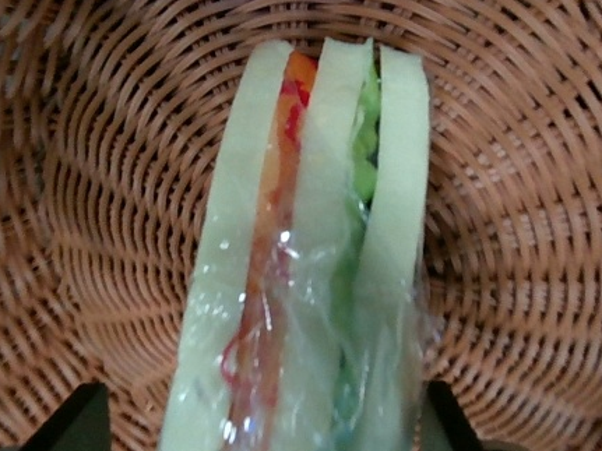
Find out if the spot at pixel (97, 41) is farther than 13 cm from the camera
Yes

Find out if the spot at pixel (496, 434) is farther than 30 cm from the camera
No

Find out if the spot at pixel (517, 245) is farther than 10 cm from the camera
Yes

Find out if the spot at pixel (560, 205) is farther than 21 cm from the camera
No

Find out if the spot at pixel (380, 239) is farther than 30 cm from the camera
No

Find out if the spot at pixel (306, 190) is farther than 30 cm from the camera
No

